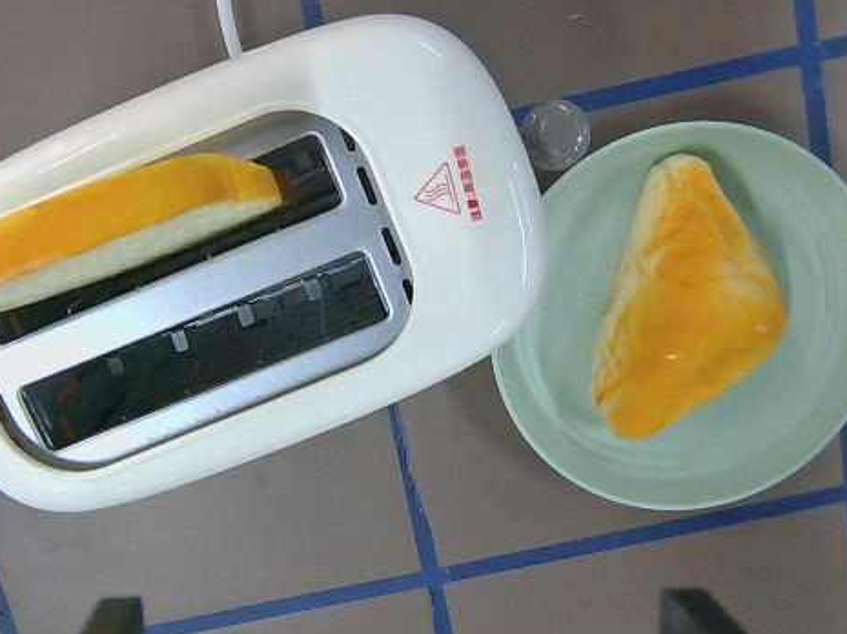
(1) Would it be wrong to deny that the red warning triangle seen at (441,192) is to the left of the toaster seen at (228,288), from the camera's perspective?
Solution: No
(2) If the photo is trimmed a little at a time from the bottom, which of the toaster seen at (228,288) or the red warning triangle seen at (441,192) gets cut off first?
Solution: The toaster
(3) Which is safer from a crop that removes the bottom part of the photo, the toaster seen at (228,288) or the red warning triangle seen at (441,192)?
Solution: The red warning triangle
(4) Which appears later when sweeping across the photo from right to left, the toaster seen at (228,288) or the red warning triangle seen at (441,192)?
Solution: The toaster
